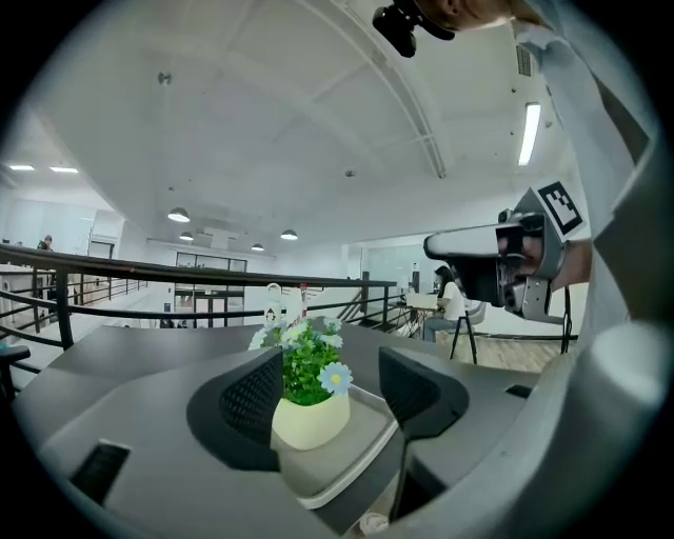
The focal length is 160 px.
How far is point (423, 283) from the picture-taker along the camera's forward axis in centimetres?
476.6

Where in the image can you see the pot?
(310, 419)

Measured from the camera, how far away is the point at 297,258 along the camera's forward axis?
5988 millimetres

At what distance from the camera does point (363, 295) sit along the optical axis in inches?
166.57

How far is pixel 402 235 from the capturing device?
3530 mm

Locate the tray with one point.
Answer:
[352,463]

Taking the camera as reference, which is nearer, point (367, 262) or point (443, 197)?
point (443, 197)

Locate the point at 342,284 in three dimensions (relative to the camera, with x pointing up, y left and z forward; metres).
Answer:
(-0.146, -0.053, 1.410)

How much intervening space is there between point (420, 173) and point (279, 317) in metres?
3.99

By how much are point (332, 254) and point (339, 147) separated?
10.171 feet

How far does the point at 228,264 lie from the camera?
19.341ft

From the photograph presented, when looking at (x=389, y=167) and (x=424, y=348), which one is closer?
(x=424, y=348)

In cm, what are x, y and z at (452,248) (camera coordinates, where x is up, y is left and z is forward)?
(2.1, -12.2, 14.7)

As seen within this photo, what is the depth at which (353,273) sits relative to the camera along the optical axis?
5897 millimetres

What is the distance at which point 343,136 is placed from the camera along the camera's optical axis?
2303mm

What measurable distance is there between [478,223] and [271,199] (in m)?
5.29

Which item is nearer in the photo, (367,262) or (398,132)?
(398,132)

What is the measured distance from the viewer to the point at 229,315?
733mm

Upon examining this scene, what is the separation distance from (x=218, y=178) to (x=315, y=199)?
2.70 meters
